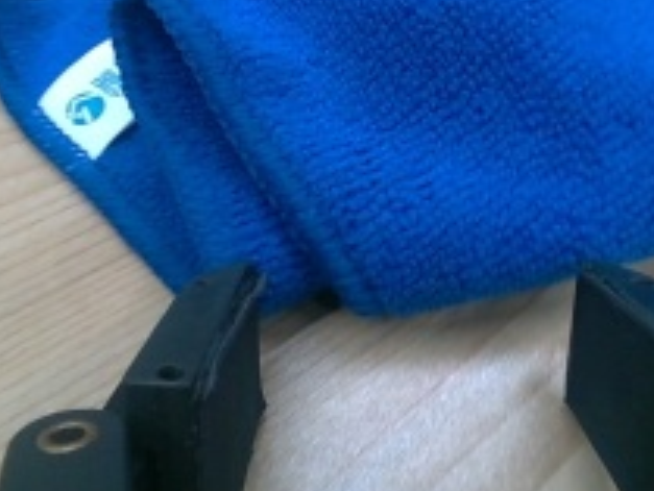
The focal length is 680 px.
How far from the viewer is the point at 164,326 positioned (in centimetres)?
8.0

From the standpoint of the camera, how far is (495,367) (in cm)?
11.1

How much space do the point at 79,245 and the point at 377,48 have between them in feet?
0.211

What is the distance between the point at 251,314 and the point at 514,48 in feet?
0.218

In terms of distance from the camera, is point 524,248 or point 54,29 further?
point 54,29

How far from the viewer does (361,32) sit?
11.5cm

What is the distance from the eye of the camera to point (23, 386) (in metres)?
0.111

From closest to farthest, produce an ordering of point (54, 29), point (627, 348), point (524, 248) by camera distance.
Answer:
1. point (627, 348)
2. point (524, 248)
3. point (54, 29)

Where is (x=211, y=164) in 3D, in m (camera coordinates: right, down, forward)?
(-0.020, -0.014, 0.120)

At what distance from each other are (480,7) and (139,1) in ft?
0.175

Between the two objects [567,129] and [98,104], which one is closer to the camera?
[567,129]

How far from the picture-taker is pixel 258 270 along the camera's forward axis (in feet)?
0.347

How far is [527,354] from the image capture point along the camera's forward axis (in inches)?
4.42

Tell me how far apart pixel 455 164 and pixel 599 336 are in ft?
0.131

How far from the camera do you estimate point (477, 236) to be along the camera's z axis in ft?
0.357

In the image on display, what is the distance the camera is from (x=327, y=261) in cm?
11.0

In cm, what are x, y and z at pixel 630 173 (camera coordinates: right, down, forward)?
(4.6, -1.1, 10.1)

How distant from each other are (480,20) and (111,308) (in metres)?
0.080

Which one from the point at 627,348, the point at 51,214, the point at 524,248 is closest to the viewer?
the point at 627,348

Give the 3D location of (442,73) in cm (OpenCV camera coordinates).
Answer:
(2.0, -2.9, 11.5)

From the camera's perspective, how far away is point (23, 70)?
0.145 m

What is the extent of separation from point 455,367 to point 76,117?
0.089 m

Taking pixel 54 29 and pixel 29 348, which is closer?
pixel 29 348
